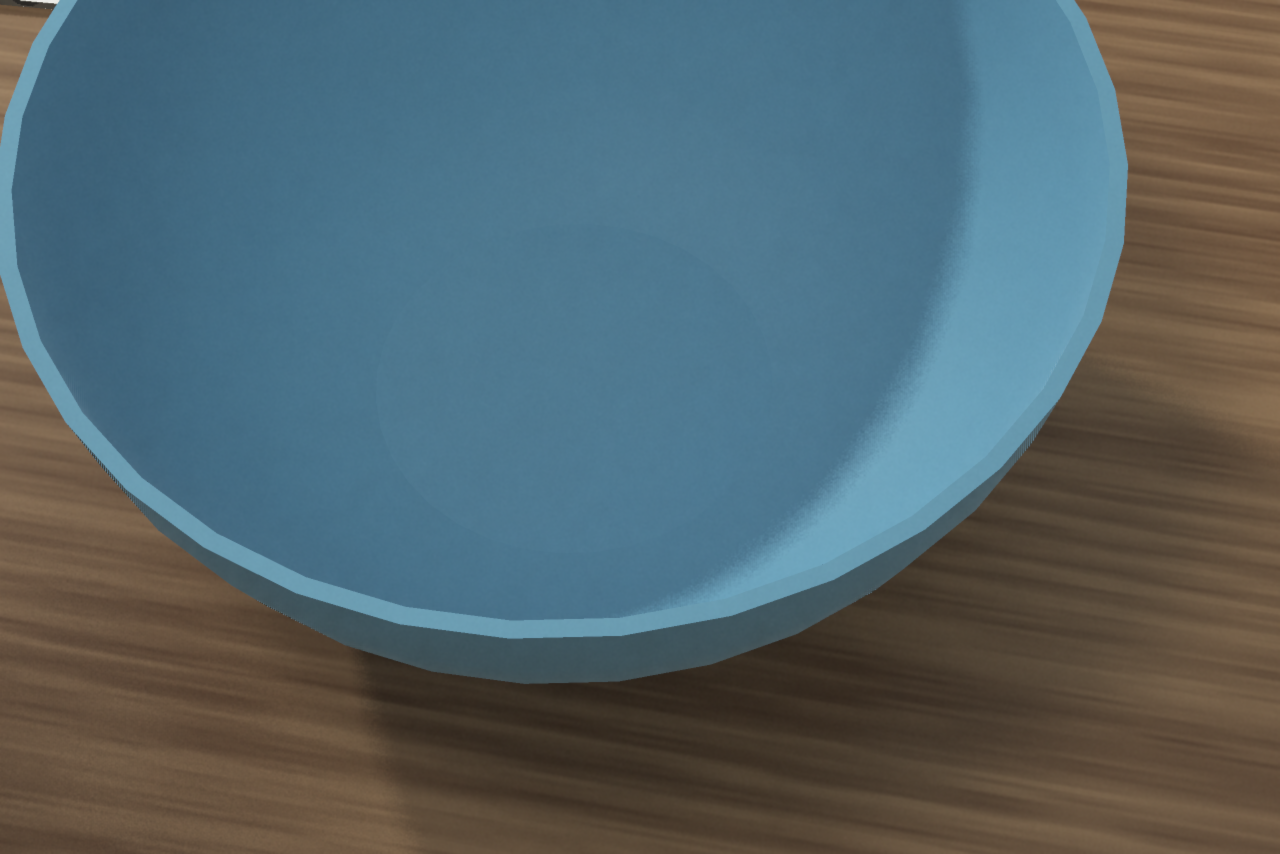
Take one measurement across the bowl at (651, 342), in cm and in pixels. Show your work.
Physical span: about 16.9 cm
Opposite edges: (21, 342), (1089, 342)
Apparent span = 1089 - 21 = 1068 px
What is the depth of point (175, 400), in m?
0.435
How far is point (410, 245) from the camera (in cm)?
48.3
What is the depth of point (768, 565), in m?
0.434
